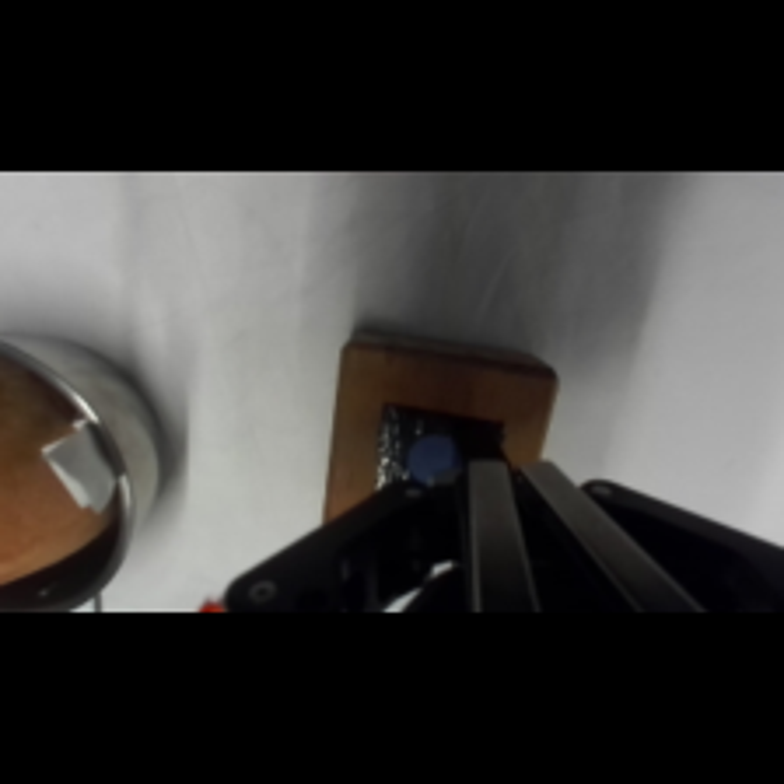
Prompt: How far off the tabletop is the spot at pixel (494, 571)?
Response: 135 mm

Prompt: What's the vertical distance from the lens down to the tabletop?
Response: 201 mm

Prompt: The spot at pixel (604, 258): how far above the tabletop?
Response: 0 mm

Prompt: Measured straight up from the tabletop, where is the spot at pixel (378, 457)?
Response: 38 mm

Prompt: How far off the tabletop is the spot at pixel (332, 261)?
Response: 0 mm

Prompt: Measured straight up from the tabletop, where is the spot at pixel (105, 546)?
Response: 38 mm

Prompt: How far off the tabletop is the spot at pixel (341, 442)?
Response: 38 mm

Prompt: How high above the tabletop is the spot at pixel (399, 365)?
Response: 38 mm

